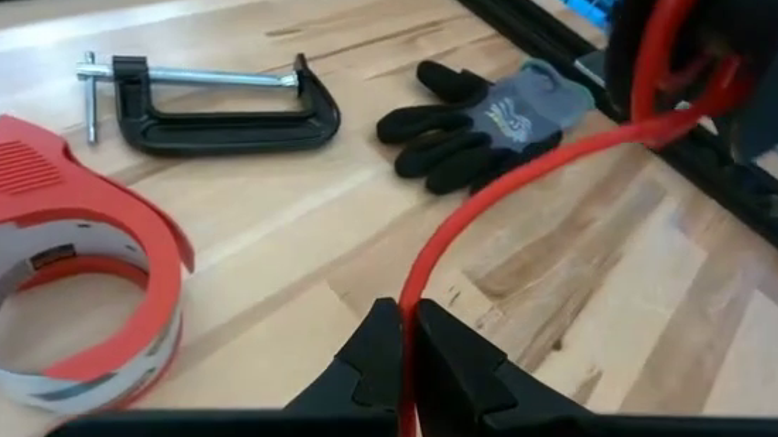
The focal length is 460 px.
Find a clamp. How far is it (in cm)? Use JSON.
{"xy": [174, 135], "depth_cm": 29.7}
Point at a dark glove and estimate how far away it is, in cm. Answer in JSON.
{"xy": [473, 137], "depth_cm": 36.0}
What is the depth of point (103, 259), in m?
0.237
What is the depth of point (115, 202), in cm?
20.3
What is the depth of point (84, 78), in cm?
30.5
